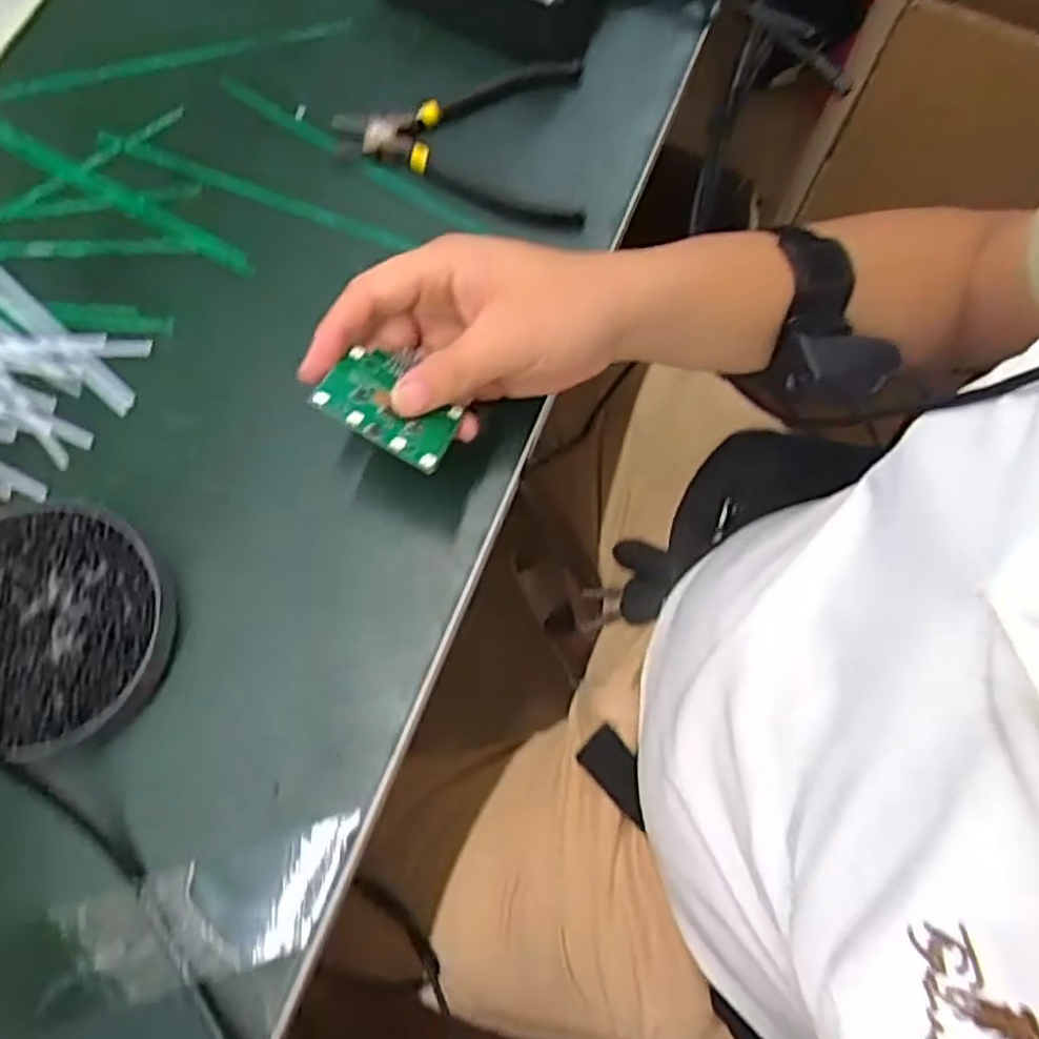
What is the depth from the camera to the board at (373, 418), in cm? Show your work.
Edge pixels: (334, 366), (455, 439)
Real size parallel to the image plane ≈ 6.2 cm
Size in the image = √((455 - 334)² + (439 - 366)²) = 141 px
Focal length ≈ 790 px
Depth = focal length · real size / size in the image = 790 · 6.2 / 141 = 34.7 cm
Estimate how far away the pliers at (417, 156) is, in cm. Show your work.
Edge pixels: (331, 122), (584, 226)
Real size parallel to the image plane ≈ 15.8 cm
Size in the image = √((584 - 331)² + (226 - 122)²) = 274 px
Depth = focal length · real size / size in the image = 790 · 15.8 / 274 = 45.6 cm
